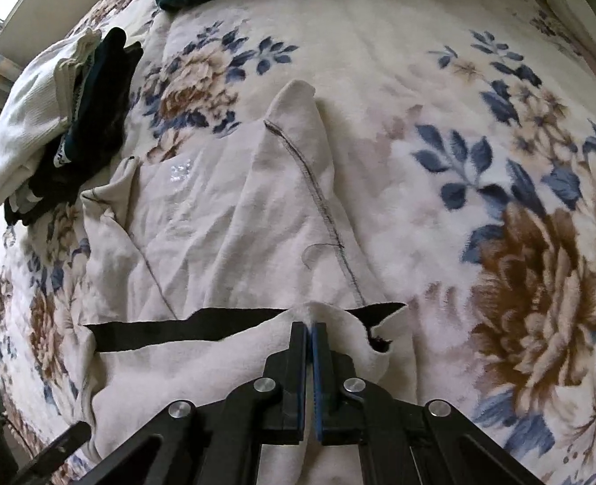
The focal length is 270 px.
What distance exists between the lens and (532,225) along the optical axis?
0.490ft

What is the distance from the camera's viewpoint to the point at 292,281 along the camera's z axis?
0.166m

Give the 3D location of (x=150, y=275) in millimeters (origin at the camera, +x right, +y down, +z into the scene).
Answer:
(-129, 27, 215)

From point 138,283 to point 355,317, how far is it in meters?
0.192

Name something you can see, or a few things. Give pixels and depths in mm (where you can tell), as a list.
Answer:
- floral blanket (532, 247): 147 mm
- black band (168, 329)
- black waistband (225, 323): 171 mm

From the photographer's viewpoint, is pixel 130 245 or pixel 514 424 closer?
pixel 514 424

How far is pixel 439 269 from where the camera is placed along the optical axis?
16.4 cm

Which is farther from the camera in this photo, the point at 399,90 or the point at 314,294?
the point at 399,90

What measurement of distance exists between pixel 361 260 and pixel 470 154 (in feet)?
0.394

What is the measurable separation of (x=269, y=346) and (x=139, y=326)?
136 mm

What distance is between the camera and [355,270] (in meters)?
0.160

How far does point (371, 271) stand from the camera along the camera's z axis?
0.577 feet

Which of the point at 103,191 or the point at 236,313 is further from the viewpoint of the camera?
the point at 103,191

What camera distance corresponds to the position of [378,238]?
18.0 cm

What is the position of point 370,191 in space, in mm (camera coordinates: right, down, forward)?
(51, -36, 187)

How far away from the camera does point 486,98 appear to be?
0.569 ft

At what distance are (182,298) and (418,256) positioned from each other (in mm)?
179

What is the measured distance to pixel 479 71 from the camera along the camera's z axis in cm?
17.7
